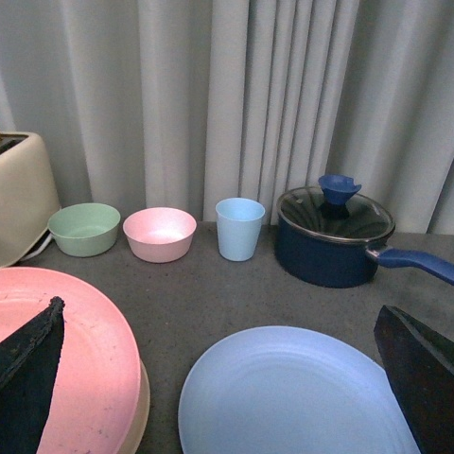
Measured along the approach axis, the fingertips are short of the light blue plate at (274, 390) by 18 cm.
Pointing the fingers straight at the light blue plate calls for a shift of 8 cm to the right and 27 cm down.
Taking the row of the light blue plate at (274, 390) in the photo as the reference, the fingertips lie above it.
